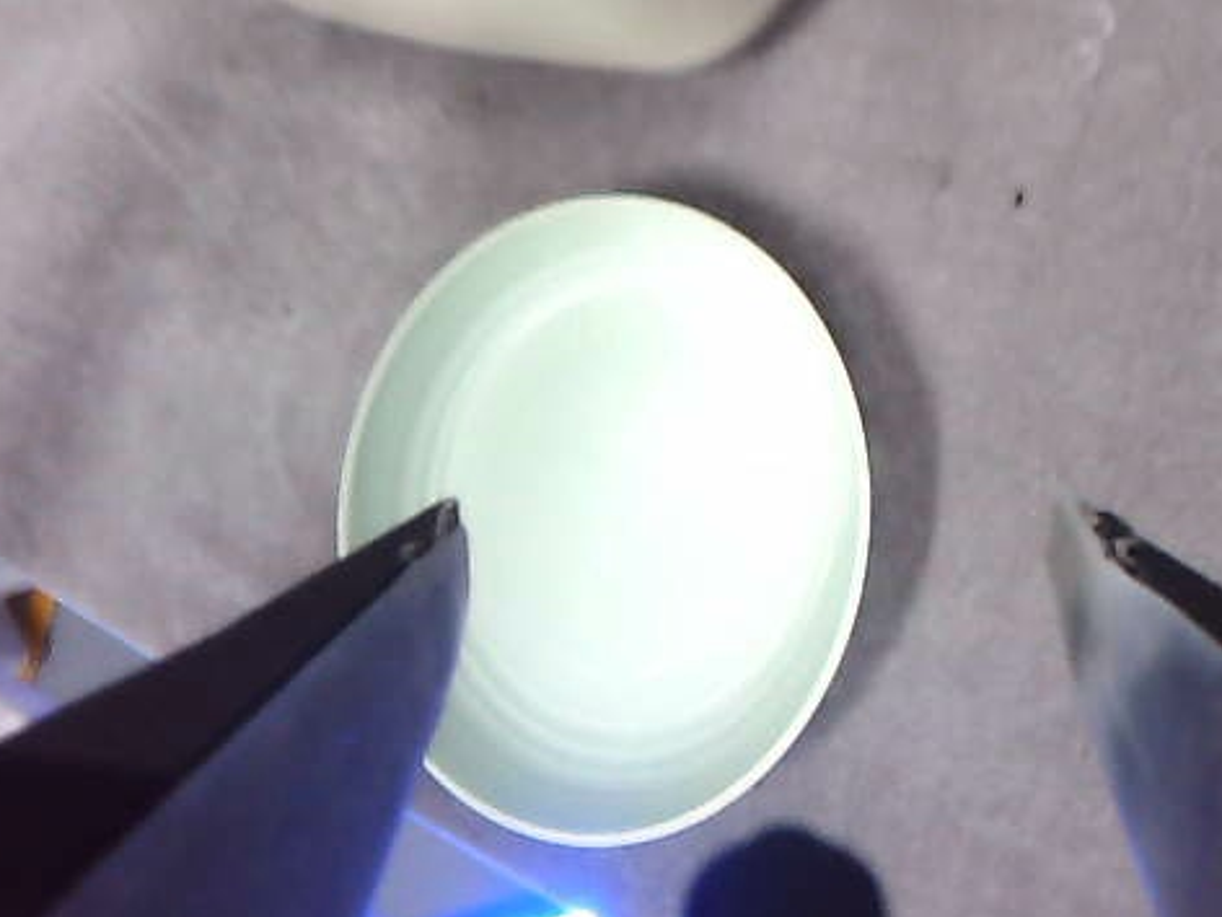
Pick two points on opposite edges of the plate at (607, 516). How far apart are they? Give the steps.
Actual size ≈ 19.9 cm
Opposite edges: (496, 226), (732, 801)
Size in pixels = √((732 - 496)² + (801 - 226)²) = 622 px
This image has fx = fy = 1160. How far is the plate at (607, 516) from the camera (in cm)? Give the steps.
Depth = focal length · actual size / size in pixels = 1160 · 19.9 / 622 = 37.1 cm
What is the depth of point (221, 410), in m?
0.489
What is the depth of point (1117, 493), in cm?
32.0
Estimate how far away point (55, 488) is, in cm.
52.9
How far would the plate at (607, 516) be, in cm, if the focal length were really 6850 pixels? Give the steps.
Depth = focal length · actual size / size in pixels = 6850 · 19.9 / 622 = 219.2 cm
